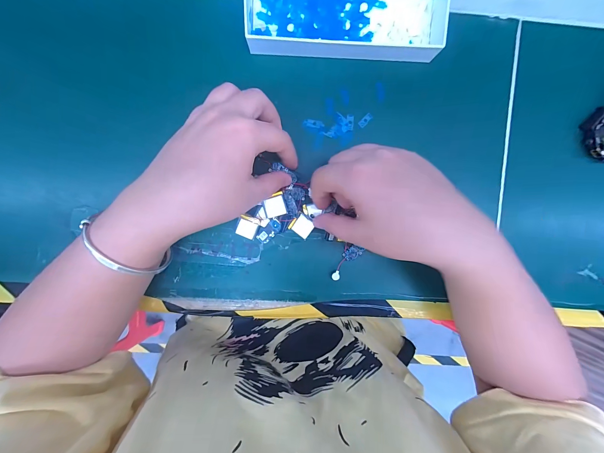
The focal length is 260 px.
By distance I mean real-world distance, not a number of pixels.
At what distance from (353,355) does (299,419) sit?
8.3 centimetres

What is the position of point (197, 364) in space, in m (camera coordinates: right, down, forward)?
(-0.100, 0.131, 0.246)

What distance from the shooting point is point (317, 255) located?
0.868 ft

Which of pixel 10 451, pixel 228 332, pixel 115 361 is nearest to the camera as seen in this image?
pixel 10 451

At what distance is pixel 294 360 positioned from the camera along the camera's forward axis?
27.6 cm

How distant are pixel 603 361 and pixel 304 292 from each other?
555mm

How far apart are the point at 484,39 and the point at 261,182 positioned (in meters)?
0.262

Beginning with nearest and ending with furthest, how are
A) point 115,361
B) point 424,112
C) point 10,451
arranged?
point 10,451 < point 115,361 < point 424,112

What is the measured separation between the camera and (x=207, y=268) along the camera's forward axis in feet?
0.847

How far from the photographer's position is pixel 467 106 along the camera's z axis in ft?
0.854

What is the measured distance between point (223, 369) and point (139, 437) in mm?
73

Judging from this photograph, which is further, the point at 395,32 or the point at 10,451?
the point at 395,32

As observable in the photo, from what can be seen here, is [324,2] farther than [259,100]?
Yes

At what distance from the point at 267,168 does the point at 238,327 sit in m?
0.205

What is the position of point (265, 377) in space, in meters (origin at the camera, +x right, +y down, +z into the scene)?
(-0.033, 0.136, 0.234)

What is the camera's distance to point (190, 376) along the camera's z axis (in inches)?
9.12

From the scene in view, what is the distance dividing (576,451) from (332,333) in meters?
0.196

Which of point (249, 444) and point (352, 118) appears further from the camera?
point (352, 118)

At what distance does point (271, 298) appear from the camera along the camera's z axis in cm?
26.4

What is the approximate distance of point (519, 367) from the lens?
22.2cm

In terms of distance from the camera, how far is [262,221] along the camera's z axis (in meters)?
0.253

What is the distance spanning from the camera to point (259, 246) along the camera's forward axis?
26.1 cm

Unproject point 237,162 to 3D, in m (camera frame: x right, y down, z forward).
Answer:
(-0.044, -0.043, 0.176)
